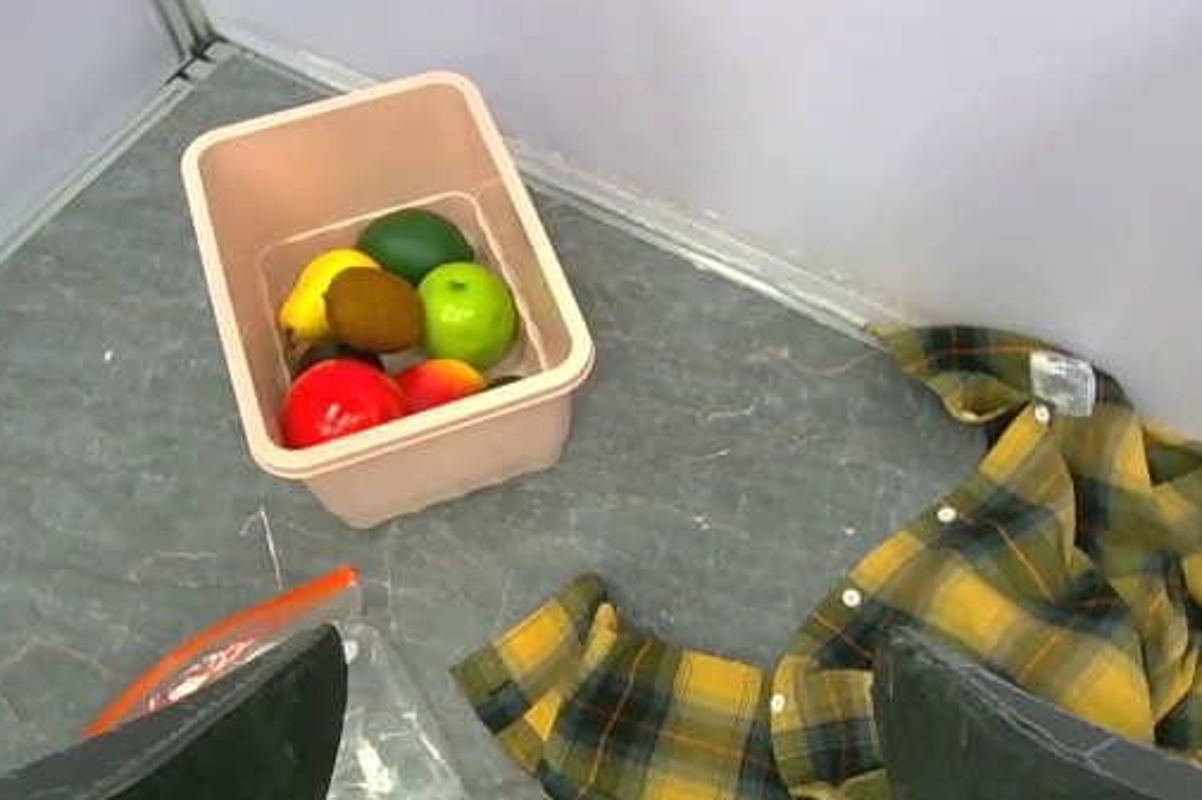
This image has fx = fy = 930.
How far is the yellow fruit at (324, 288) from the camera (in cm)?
68.9
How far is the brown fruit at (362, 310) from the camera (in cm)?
63.6
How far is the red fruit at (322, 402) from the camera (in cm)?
58.0
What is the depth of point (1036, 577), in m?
0.63
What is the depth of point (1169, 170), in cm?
54.4
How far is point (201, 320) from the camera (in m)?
0.76
